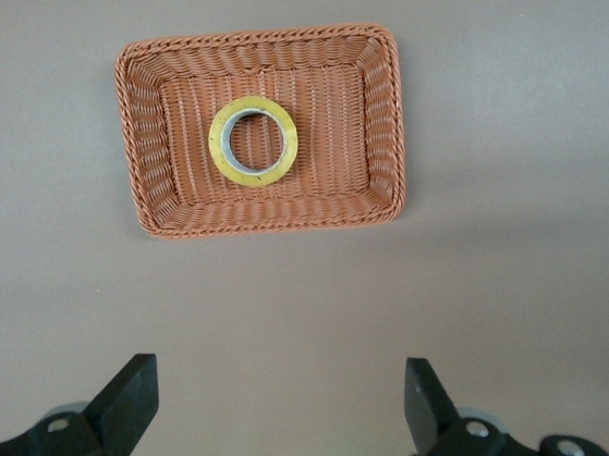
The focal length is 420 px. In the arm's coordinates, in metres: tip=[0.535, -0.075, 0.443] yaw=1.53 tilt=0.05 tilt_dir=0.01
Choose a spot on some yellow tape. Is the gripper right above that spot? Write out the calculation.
Yellow tape: at (243, 107)
Going straight down, the gripper lands at: (299, 227)
Offset right in the picture ≈ -0.065 m
Offset up in the picture ≈ 0.152 m
Picture right, in the arm's axes = (cos(yaw), sin(yaw)) = (cos(1.53), sin(1.53)) = (0.041, 0.999)
Picture up, in the arm's axes = (-sin(yaw), cos(yaw)) = (-0.999, 0.041)
Move = offset right × picture right + offset up × picture up = -0.065 × (0.041, 0.999) + 0.152 × (-0.999, 0.041) = (-0.155, -0.059) m
Target = tip + move = (0.535, -0.075) + (-0.155, -0.059) = (0.380, -0.134) m
Length of the move = √((-0.155)² + (-0.059)²) = 0.166 m
Lined up (within 0.02 m)? 0.166 ≥ 0.02, so no
